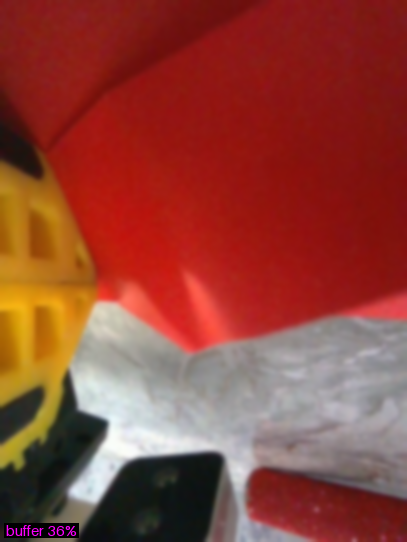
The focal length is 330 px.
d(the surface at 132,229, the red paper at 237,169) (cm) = 2.8
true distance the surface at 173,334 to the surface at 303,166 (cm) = 7.4
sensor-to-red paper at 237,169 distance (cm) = 5.3
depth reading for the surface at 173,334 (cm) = 11.0
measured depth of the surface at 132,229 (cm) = 7.2
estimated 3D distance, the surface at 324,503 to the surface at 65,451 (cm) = 19.9
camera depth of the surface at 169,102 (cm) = 4.8
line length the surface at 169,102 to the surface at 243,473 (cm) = 38.1
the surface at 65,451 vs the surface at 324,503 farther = surface at 324,503
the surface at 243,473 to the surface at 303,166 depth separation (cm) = 29.6
